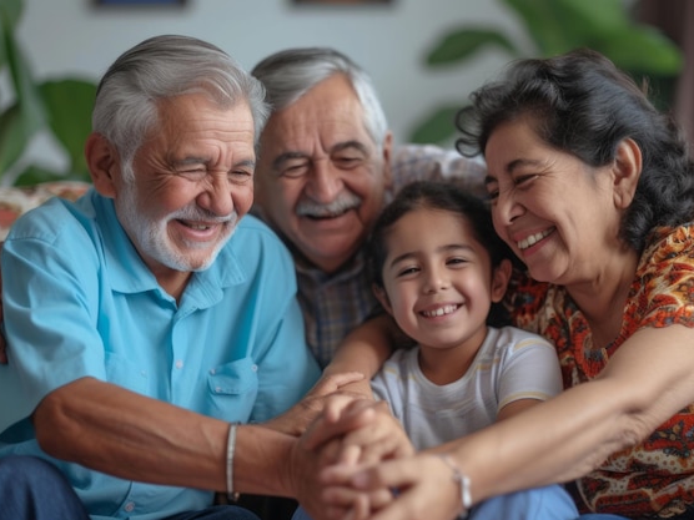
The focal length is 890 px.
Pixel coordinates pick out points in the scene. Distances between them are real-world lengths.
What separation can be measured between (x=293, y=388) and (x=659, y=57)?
2.92 meters

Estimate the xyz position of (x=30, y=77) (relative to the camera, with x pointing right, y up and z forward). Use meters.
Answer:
(-1.24, 0.71, 3.51)

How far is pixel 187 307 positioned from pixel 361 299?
21.8 inches

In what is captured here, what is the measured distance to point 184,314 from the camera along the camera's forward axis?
188cm

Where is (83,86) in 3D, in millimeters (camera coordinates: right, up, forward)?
(-1030, 677, 3490)

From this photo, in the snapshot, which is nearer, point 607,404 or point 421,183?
point 607,404

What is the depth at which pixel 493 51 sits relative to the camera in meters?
5.03

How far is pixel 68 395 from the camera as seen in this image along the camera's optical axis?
1.54 m

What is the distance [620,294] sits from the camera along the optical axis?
6.05 feet

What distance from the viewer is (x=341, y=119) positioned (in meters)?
2.18

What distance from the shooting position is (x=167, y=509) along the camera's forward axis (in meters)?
1.82

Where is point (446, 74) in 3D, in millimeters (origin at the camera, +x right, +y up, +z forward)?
(551, 1033, 4969)

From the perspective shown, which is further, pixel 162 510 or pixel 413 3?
pixel 413 3

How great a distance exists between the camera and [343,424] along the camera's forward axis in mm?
1494

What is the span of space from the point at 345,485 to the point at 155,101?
2.72 ft

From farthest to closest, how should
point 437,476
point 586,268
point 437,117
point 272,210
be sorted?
point 437,117 > point 272,210 > point 586,268 > point 437,476

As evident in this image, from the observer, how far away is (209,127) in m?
1.76

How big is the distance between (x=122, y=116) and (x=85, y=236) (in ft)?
0.83

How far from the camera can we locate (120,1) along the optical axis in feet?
15.5

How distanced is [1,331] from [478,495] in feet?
3.20

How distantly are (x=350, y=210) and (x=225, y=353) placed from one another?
1.65 feet

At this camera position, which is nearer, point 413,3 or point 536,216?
point 536,216

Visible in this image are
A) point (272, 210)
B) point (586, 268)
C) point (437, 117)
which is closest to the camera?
point (586, 268)
